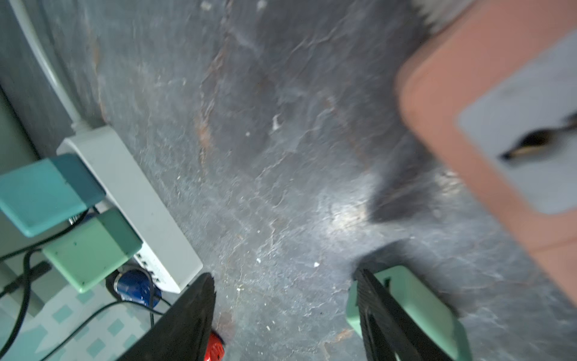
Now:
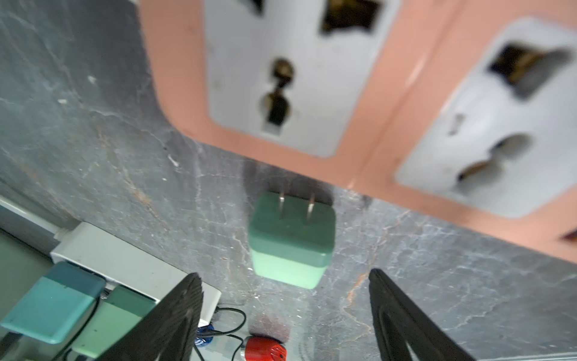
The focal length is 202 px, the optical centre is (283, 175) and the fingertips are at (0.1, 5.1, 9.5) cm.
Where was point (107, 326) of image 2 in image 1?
[87, 245]
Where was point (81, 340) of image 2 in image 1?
[56, 246]
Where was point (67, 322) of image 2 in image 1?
[52, 220]
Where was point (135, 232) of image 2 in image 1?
[161, 166]
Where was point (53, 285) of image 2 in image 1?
[55, 173]
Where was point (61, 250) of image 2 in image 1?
[77, 143]
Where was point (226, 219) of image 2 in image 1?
[279, 203]
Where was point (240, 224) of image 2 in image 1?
[290, 215]
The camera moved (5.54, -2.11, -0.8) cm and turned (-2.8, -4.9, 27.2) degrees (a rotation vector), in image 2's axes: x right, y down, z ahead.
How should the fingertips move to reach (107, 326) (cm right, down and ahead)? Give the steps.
Same point in image 1: (87, 245)
Lens distortion: small
Corrected for the turn = (87, 245) rotated by (2.8, 4.9, -27.2) degrees = (167, 301)
Disparity in x = 167 - 107 = 60 px
Pixels from centre = 167 - 283 = -116 px
Depth = (focal length · move right - pixels from centre · move ahead) / disparity = (202 · 5.54 - (-116) · (-0.8)) / 60 = (1119.08 - 92.8) / 60 = 1026.28 / 60 = 17.1 cm
Right of the camera ≈ -15.0 cm
Down from the camera ≈ 12.0 cm
From the fingertips = (right, down, depth) - fingertips = (-15.0, 12.0, 17.1) - (0.1, 5.1, 9.5) = (-15.1, 6.9, 7.6) cm
Between the fingers? no
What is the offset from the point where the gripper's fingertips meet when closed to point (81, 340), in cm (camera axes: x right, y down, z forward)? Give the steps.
Same point in image 1: (56, 246)
Lens distortion: small
Corrected for the turn = (56, 246) rotated by (2.8, 4.9, -27.2) degrees = (144, 313)
Disparity in x = 144 - 81 = 63 px
Pixels from centre = 144 - 283 = -139 px
Depth = (focal length · move right - pixels from centre · move ahead) / disparity = (202 · 5.54 - (-139) · (-0.8)) / 63 = (1119.08 - 111.2) / 63 = 1007.88 / 63 = 16.0 cm
Right of the camera ≈ -16.0 cm
Down from the camera ≈ 12.3 cm
From the fingertips = (right, down, depth) - fingertips = (-16.0, 12.3, 16.0) - (0.1, 5.1, 9.5) = (-16.1, 7.2, 6.5) cm
Between the fingers? no
